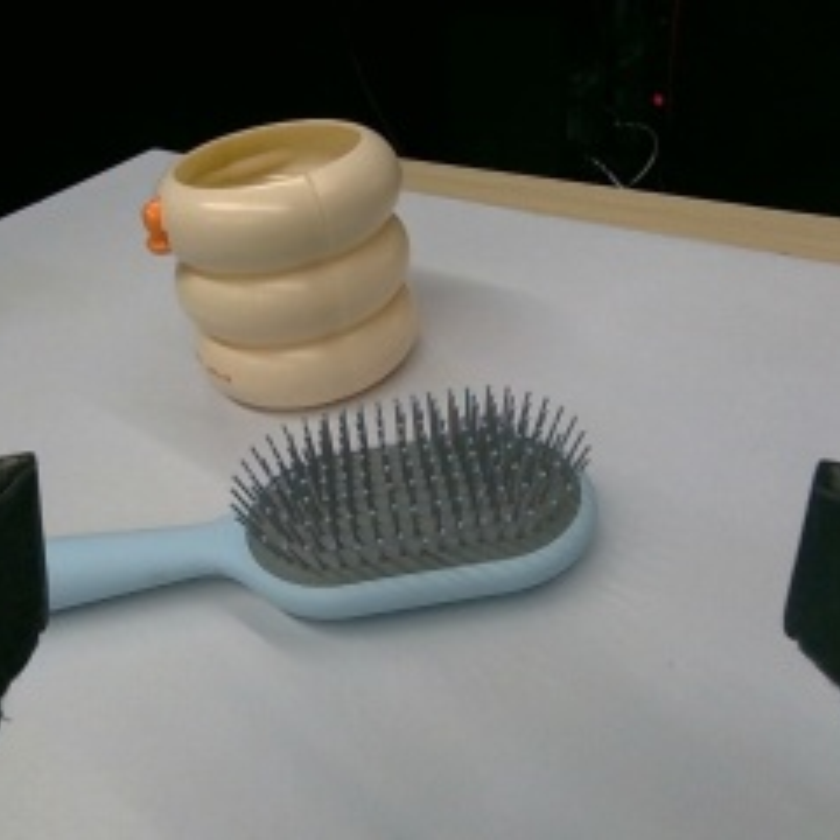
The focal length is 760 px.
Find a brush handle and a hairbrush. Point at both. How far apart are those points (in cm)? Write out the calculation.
Brush handle: pixel (110, 565), depth ~ 25.4 cm
Hairbrush: pixel (414, 502), depth ~ 23.6 cm
Difference across the image ~ 10.2 cm
Depth difference = 25.4 - 23.6 = 1.8 cm
Total distance = sqrt(difference across the image**2 + depth difference**2) = sqrt(10.2**2 + 1.8**2) = 10.4 cm
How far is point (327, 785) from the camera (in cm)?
19.9
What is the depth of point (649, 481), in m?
0.265
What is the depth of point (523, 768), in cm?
19.3
